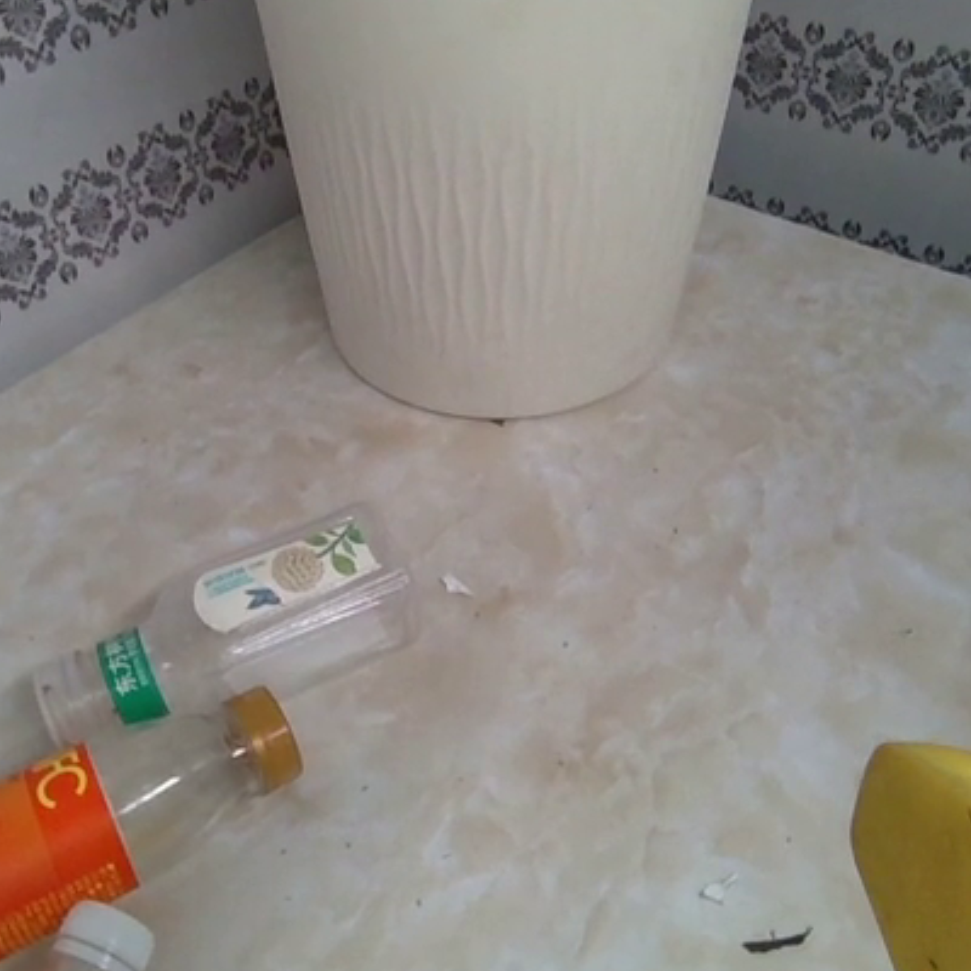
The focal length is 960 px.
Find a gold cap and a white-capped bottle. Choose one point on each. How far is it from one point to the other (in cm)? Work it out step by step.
Gold cap: at (256, 714), depth ≈ 37.7 cm
White-capped bottle: at (282, 612), depth ≈ 39.6 cm
Offset in the image plane ≈ 3.8 cm
Depth offset = 39.6 - 37.7 = 1.9 cm
Total distance = √(offset in the image plane² + depth offset²) = √(3.8² + 1.9²) = 4.2 cm
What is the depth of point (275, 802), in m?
0.392
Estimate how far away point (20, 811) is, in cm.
33.5
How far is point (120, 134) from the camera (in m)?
0.613
